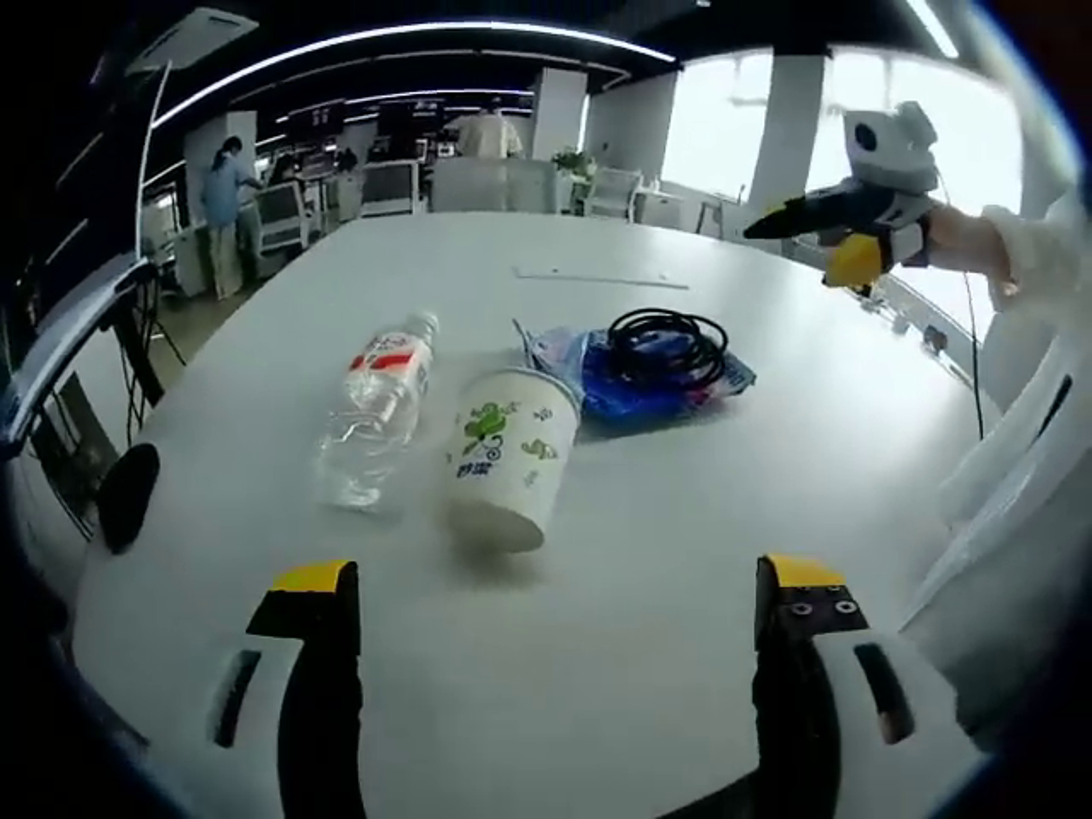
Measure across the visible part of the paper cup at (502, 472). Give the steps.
Real span ≈ 9.6 cm
Edge pixels: (484, 546), (529, 369)
Apparent span = √((529 - 484)² + (546 - 369)²) = 183 px
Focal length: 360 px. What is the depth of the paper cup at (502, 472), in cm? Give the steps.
Depth = focal length × real span / apparent span = 360 × 9.6 / 183 = 18.9 cm
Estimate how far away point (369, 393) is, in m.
0.194
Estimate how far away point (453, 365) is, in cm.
31.0
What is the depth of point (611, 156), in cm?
482.7
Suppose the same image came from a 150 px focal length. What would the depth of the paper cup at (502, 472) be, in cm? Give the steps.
Depth = focal length × real span / apparent span = 150 × 9.6 / 183 = 7.9 cm
